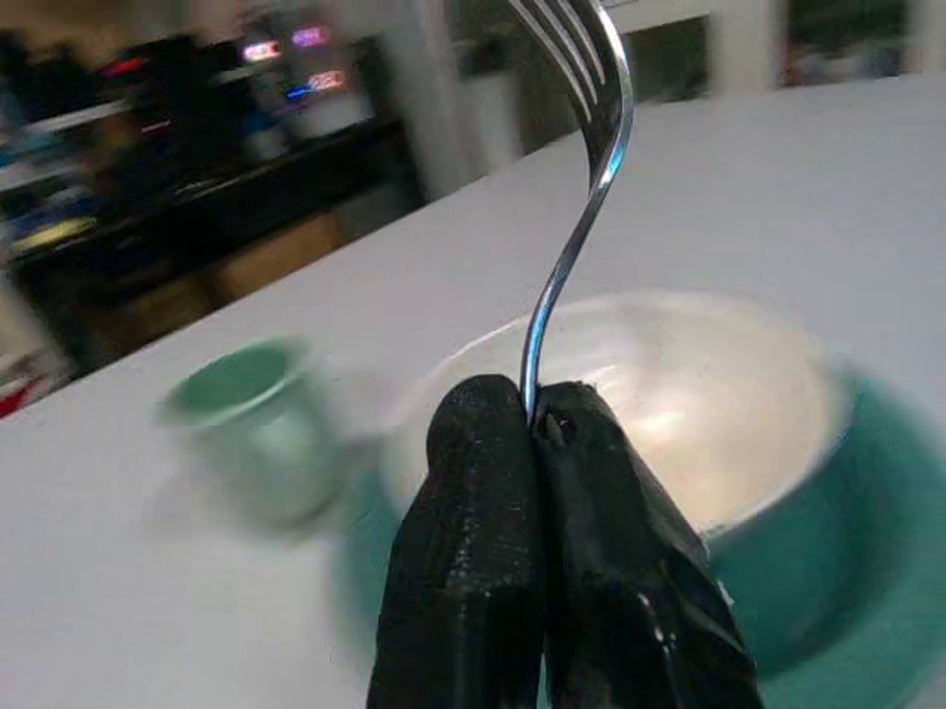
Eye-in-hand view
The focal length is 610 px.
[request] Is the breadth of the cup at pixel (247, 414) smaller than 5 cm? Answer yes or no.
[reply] no
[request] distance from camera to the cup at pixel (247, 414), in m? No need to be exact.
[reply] 0.28
